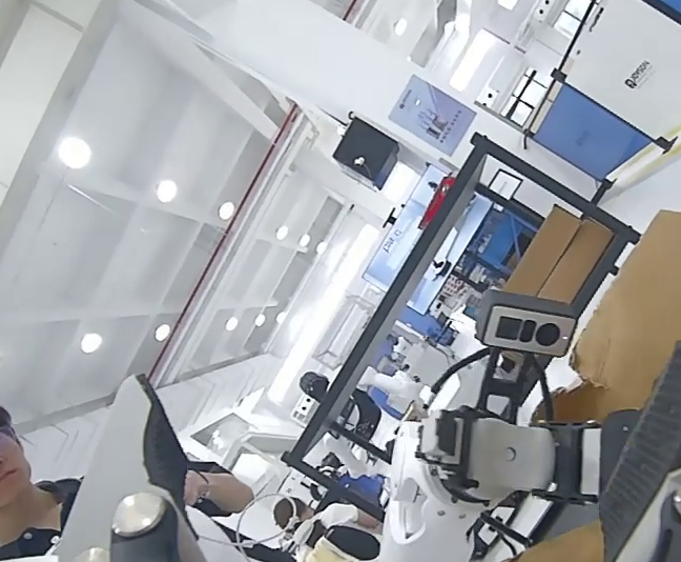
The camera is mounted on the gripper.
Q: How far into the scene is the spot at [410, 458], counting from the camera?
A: Approx. 43 centimetres.
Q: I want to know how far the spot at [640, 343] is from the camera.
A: Approx. 40 centimetres.
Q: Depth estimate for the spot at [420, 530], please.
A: Approx. 44 centimetres.
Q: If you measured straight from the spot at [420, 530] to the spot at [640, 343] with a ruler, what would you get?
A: Approx. 25 centimetres.
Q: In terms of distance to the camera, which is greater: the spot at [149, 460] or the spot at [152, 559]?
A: The spot at [149, 460].
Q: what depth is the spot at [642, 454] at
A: Approx. 8 centimetres.
